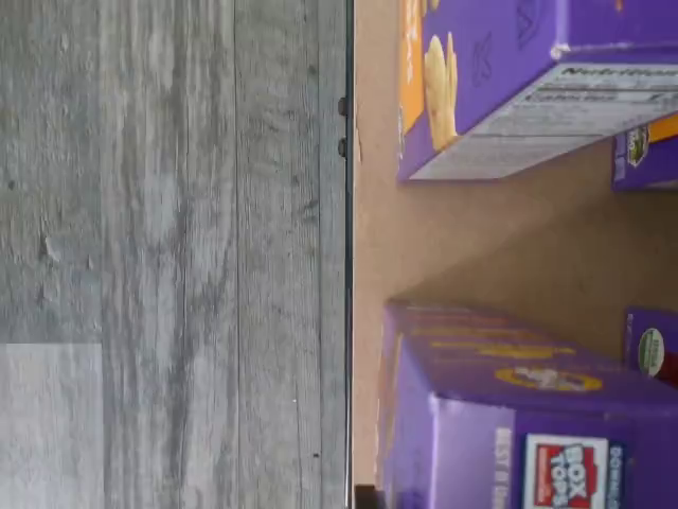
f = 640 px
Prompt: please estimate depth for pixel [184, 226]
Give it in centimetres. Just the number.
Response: 36.3

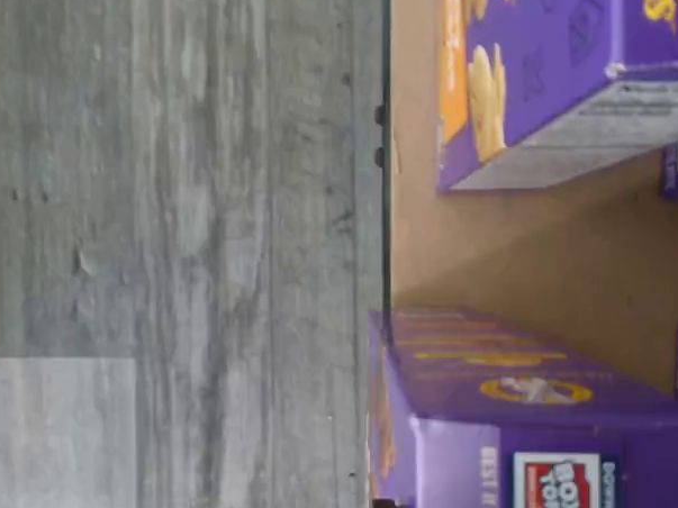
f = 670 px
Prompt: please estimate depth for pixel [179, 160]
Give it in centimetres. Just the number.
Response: 37.9

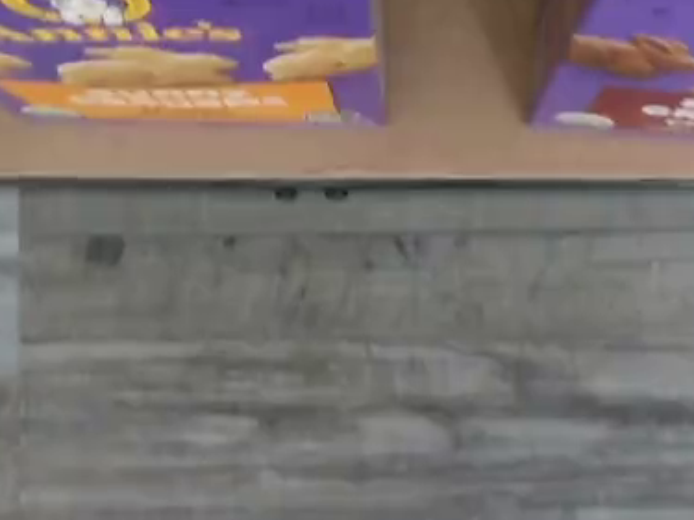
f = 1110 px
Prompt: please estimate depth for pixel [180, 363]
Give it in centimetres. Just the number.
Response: 50.1

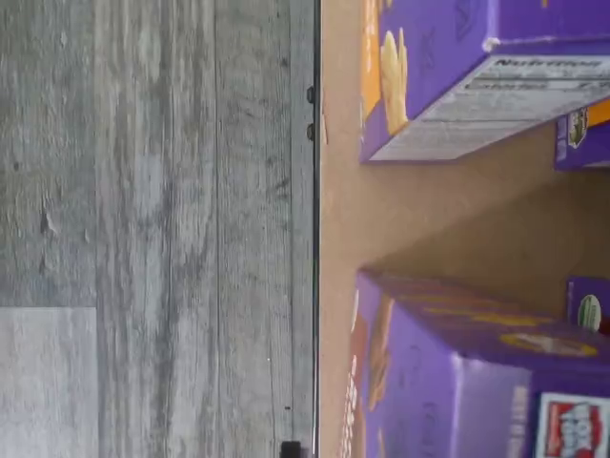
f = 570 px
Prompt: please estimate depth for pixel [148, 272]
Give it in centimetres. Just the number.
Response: 36.6

